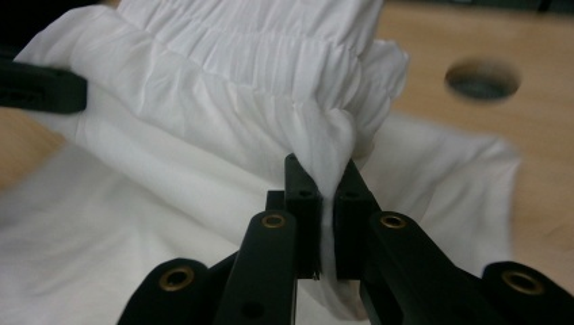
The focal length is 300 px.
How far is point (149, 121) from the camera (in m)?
0.14
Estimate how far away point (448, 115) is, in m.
0.21
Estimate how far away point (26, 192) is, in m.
0.27
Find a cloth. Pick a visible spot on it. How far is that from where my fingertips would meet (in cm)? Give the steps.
Where the fingertips would meet: pixel (309, 179), depth ≈ 11.2 cm
Cloth: pixel (236, 83), depth ≈ 11.9 cm
Forward = object depth - fingertip depth = 11.9 - 11.2 = 0.7 cm
Right of the fingertips ≈ -2.9 cm
Down from the fingertips ≈ -3.8 cm
Straight-line distance = sqrt(forward^2 + right^2 + down^2) = sqrt(0.7^2 + (-2.9)^2 + (-3.8)^2) = 4.8 cm
